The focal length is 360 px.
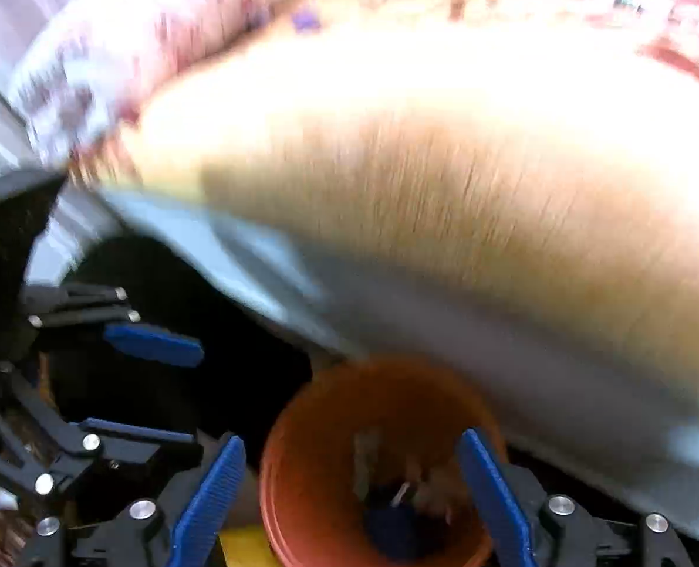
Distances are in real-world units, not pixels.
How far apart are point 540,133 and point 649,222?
0.048 metres

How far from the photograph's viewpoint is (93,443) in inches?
4.12

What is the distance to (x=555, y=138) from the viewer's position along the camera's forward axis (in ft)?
0.336

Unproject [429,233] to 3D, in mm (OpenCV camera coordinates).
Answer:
(28, -18, 126)

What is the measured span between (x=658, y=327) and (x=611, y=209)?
1.49 inches

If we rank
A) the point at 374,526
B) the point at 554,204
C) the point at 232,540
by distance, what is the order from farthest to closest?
the point at 374,526 → the point at 232,540 → the point at 554,204

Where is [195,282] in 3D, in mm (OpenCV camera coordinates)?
(-169, -5, 374)

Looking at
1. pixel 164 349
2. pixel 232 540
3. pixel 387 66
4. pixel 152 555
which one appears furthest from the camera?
pixel 232 540

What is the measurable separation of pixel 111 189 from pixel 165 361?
0.252m

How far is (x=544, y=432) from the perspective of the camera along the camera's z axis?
0.299 meters

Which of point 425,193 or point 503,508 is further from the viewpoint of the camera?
point 425,193

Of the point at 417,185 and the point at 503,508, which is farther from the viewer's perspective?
the point at 417,185

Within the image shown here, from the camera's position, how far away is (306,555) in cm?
27.1

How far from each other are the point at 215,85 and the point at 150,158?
84 millimetres

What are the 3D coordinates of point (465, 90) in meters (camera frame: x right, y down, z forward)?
(0.047, -0.083, 0.130)

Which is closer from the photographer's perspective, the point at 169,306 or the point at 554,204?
the point at 554,204

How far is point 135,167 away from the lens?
0.267m

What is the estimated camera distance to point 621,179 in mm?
87

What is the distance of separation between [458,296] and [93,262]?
30.9 cm

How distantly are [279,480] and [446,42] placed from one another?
388mm

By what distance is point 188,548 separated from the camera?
0.058 meters

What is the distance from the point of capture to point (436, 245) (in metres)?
0.125

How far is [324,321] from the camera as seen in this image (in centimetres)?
45.8
